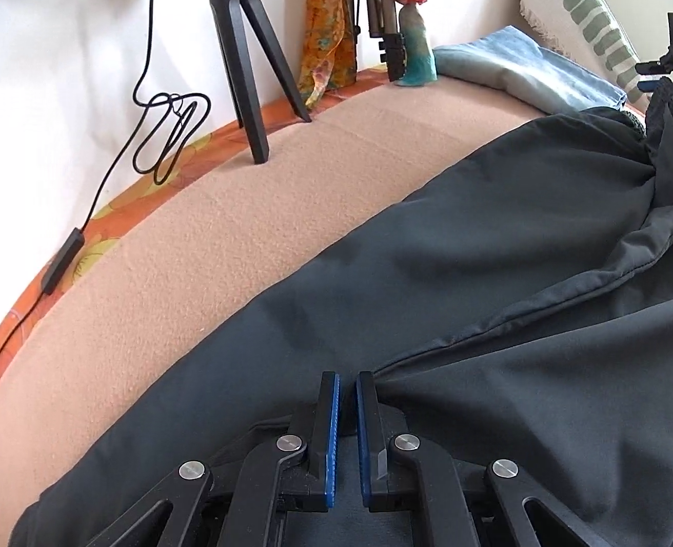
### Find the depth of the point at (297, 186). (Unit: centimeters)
22.3 centimeters

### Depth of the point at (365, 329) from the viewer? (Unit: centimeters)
13.7 centimeters

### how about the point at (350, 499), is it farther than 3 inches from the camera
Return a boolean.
True

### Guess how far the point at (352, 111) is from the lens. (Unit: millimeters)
292 millimeters

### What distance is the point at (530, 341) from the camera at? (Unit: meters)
0.120 meters

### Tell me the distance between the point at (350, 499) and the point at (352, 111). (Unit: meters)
0.317 meters

